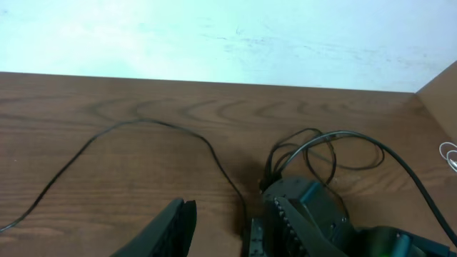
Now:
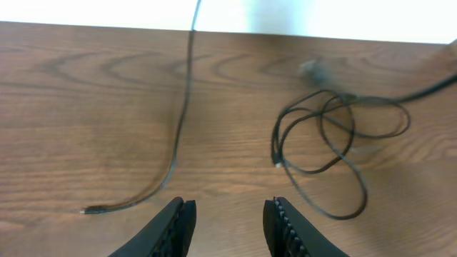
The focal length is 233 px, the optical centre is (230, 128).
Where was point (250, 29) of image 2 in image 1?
[247, 81]
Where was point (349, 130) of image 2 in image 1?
[331, 163]
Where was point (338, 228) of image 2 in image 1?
hidden
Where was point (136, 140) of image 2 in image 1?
[155, 167]
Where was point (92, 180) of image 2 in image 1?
[119, 197]
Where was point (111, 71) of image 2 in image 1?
[137, 112]
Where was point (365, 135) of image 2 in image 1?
[345, 167]
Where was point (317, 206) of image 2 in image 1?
hidden
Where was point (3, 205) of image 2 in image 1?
[50, 215]
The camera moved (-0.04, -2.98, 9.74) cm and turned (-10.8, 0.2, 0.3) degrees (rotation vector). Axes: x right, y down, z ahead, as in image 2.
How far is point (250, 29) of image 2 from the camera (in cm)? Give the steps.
In image 1: (247, 81)
Lens distortion: small
Corrected for the turn = (247, 81) rotated by (10.8, -0.2, -0.3) degrees = (247, 33)
Shift in y = 33 - 29 = 4 px, too small to triangulate
Estimated depth ≈ 53.7 cm
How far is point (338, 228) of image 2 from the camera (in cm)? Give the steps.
In image 1: hidden, so can't triangulate
Estimated depth ≈ 40.6 cm
